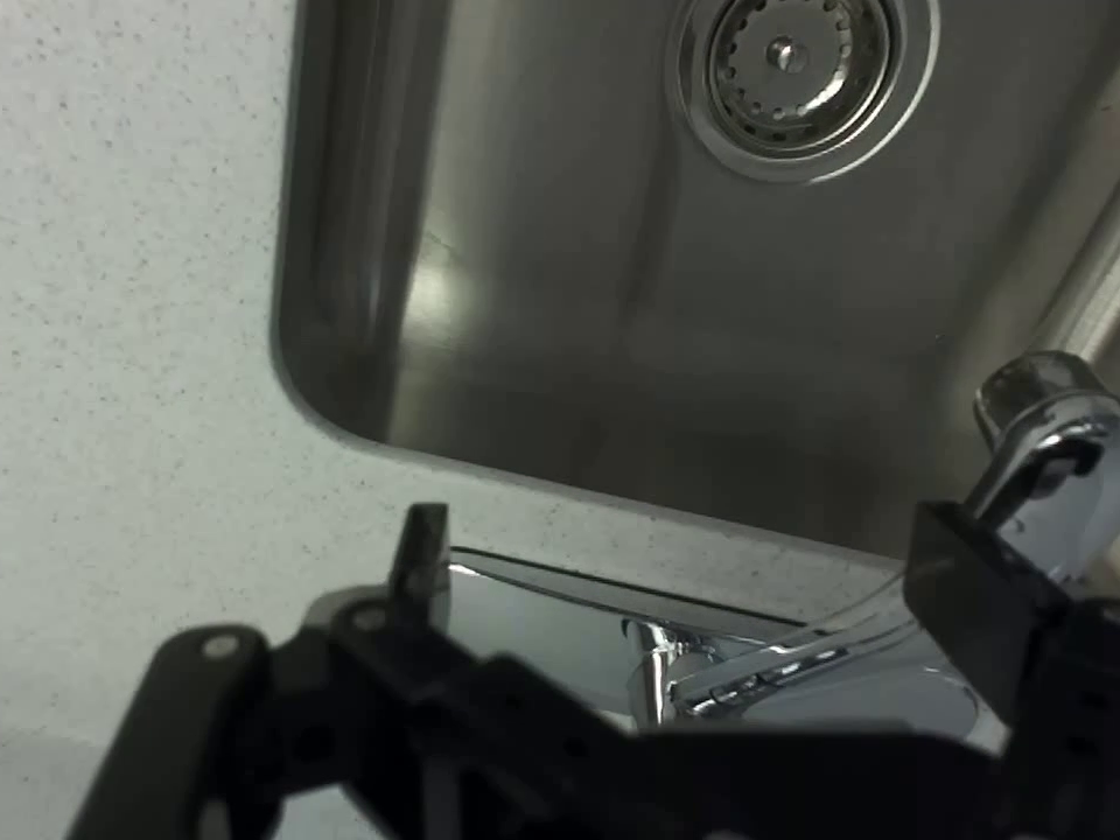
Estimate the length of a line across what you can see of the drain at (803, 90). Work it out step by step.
Physical span ≈ 11.6 cm
Opposite edges: (671, 90), (922, 90)
Span in the image = 922 - 671 = 251 px
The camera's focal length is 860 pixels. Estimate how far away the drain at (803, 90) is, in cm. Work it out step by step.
Distance = focal length · physical span / span in the image = 860 · 11.6 / 251 = 39.7 cm
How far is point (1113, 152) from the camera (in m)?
0.395
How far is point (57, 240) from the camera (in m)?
0.301
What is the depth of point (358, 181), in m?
0.413
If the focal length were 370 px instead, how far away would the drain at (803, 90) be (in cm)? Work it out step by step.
Distance = focal length · physical span / span in the image = 370 · 11.6 / 251 = 17.1 cm
